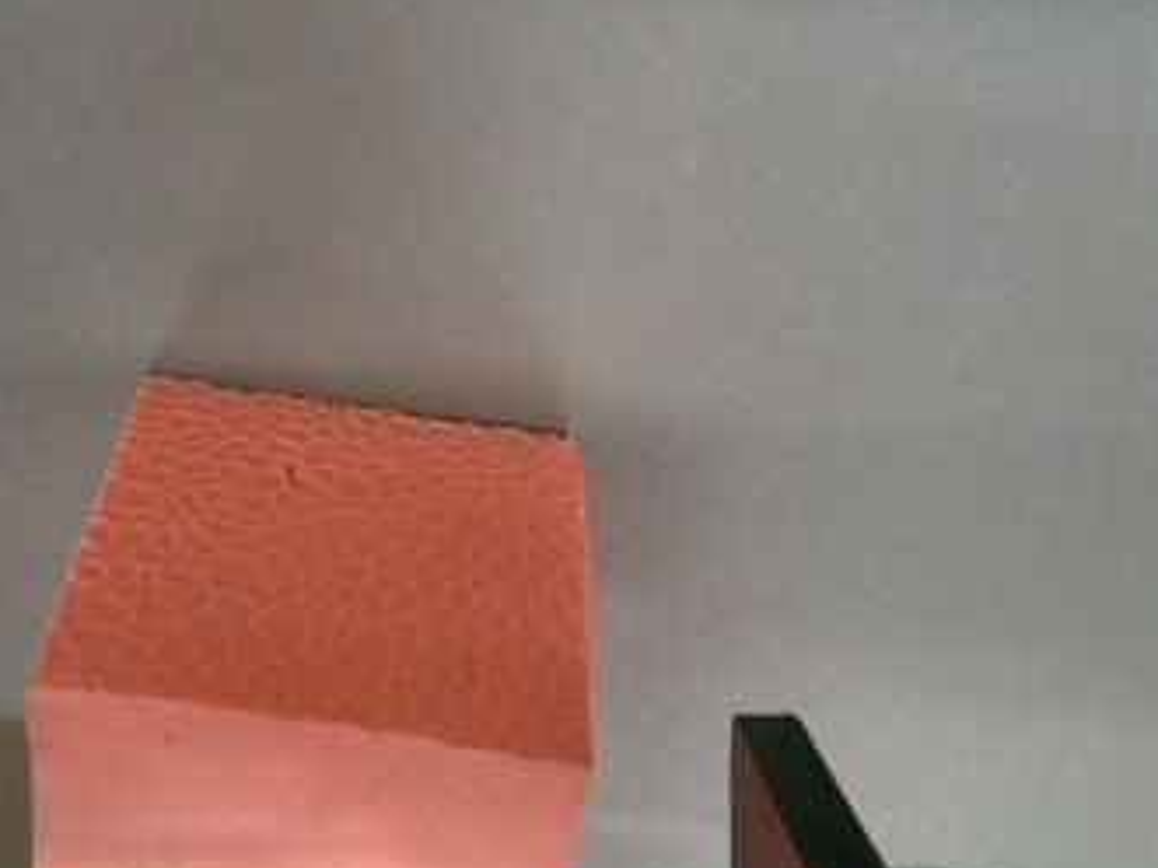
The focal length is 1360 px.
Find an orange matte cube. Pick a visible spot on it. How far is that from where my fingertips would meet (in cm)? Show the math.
Where the fingertips would meet: pixel (335, 744), depth ≈ 16.4 cm
Orange matte cube: pixel (313, 715), depth ≈ 13.1 cm
Ahead = object depth - fingertip depth = 13.1 - 16.4 = -3.3 cm
Right of the fingertips ≈ 0.0 cm
Down from the fingertips ≈ -1.5 cm
Total distance = √(ahead² + right² + down²) = √((-3.3)² + 0.0² + (-1.5)²) = 3.6 cm
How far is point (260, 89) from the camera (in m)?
0.167
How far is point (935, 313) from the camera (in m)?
0.179
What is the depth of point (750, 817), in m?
0.139
